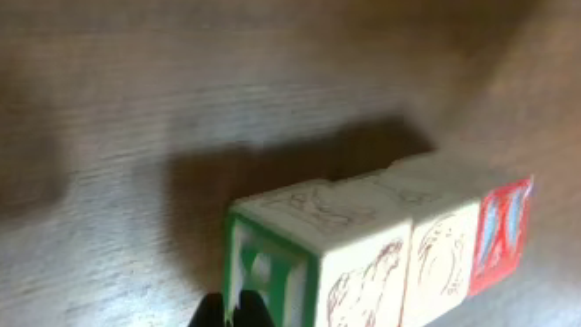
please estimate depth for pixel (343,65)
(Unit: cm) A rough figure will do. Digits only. 15
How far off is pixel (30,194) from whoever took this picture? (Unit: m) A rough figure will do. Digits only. 0.10
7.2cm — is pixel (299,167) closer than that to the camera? no
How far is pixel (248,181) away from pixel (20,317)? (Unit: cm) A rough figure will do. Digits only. 6
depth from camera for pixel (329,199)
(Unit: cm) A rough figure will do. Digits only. 14
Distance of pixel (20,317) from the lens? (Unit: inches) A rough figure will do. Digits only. 4
